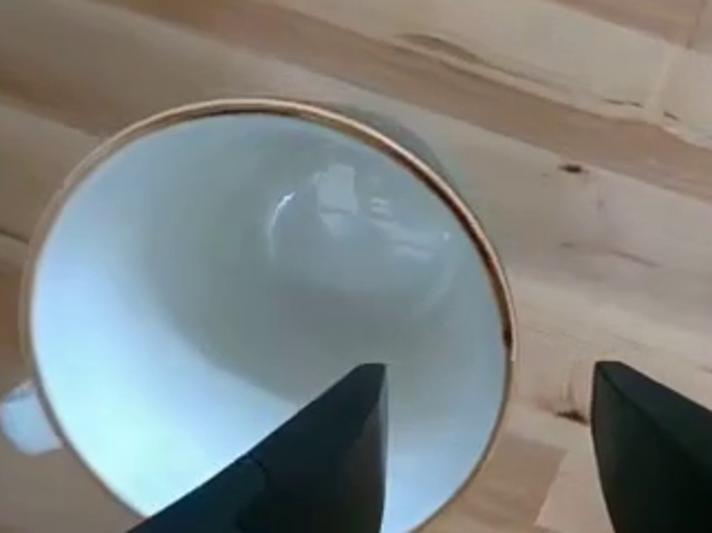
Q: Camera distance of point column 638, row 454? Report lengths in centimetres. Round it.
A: Maybe 8 centimetres.
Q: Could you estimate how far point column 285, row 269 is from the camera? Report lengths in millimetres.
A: 242 millimetres.
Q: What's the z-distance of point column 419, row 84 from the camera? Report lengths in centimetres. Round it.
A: 24 centimetres from the camera.
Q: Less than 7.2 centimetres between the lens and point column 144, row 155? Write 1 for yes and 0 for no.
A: 0
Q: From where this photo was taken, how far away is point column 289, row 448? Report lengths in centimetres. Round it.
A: Looks like 8 centimetres.
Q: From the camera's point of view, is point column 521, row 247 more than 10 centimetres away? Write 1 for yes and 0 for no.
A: 1
